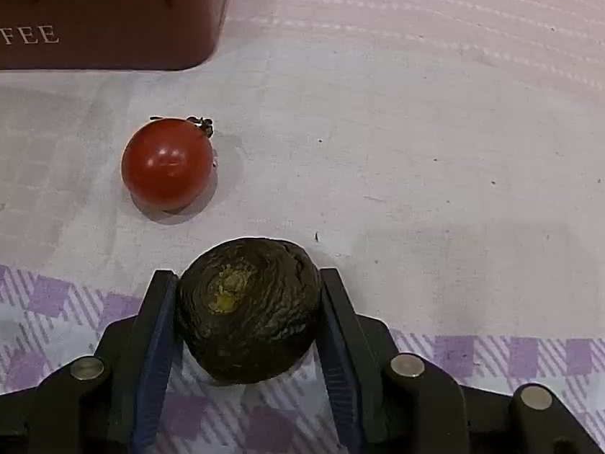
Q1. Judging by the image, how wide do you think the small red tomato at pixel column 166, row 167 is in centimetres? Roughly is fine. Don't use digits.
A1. Three centimetres.

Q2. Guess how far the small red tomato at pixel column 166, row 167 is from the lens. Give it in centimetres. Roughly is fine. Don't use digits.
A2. Twelve centimetres.

